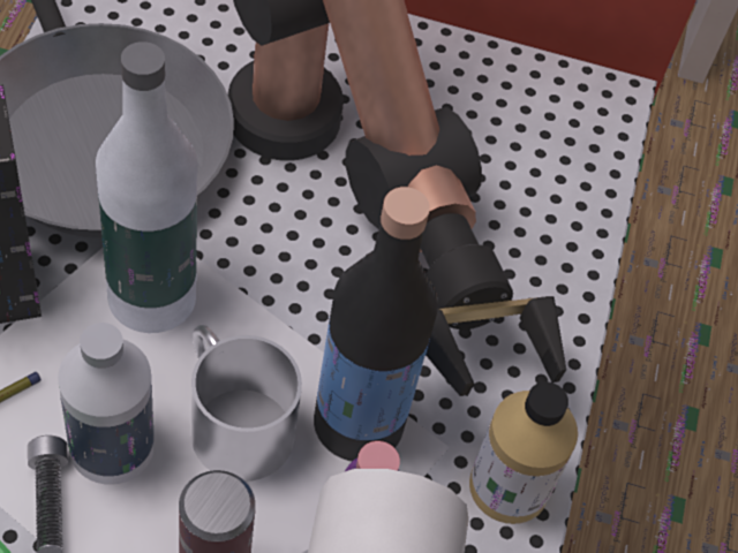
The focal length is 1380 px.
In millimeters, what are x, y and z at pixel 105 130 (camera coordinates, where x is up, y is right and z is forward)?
(136, -245, 1281)

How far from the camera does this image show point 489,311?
1117 millimetres

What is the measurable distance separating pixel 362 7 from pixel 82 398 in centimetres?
37.4

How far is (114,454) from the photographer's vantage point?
104.8cm

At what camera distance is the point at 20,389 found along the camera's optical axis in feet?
3.67

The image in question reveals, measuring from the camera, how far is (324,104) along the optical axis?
4.226 ft

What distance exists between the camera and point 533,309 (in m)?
1.12

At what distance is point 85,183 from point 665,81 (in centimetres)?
167.3

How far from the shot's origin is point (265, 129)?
1.26m

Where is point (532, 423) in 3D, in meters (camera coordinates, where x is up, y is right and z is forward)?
(-0.108, 0.119, 1.013)

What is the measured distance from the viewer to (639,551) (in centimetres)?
211.6

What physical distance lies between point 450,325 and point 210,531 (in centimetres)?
29.0

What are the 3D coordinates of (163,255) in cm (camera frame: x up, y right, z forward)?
(1.7, -16.1, 107.8)

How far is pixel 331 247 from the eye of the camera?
48.88 inches

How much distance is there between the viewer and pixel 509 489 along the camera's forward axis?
106.2 centimetres

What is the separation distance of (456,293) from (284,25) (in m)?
0.26

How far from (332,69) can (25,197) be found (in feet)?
1.08
